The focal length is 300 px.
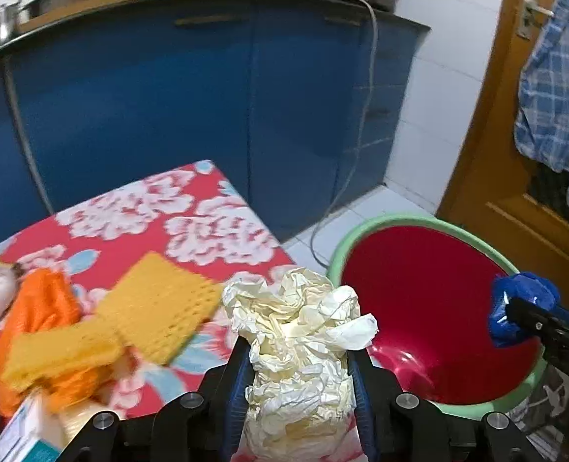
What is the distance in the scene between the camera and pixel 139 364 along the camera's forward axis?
18.1 cm

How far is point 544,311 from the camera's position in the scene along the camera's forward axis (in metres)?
0.148

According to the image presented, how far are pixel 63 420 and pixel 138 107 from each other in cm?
49.6

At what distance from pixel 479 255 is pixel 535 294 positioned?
160 mm

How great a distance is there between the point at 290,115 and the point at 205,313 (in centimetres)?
64.6

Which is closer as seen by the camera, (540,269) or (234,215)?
(234,215)

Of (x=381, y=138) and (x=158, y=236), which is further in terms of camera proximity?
(x=381, y=138)

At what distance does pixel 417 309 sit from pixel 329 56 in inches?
26.00

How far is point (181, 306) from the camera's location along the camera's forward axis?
20.6cm

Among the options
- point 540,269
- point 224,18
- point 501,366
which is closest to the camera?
point 501,366

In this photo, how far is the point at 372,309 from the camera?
0.419 meters

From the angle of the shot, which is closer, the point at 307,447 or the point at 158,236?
the point at 307,447

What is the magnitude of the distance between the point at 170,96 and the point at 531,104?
1.028m

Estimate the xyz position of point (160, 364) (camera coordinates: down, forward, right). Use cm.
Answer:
(8.9, 18.0, -8.6)

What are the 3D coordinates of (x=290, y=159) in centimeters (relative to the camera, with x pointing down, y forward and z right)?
(-20.1, 83.8, 1.5)

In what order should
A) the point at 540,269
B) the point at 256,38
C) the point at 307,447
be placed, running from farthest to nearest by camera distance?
1. the point at 540,269
2. the point at 256,38
3. the point at 307,447

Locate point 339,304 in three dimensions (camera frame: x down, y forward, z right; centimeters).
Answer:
(2.6, 10.5, 2.0)

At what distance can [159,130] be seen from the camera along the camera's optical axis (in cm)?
52.4

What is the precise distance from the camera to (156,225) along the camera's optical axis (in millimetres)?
295

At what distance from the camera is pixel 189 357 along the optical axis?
0.190m

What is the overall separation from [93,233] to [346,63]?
0.779 metres

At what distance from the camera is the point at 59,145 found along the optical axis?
39.1 cm

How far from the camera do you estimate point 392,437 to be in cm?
5.9
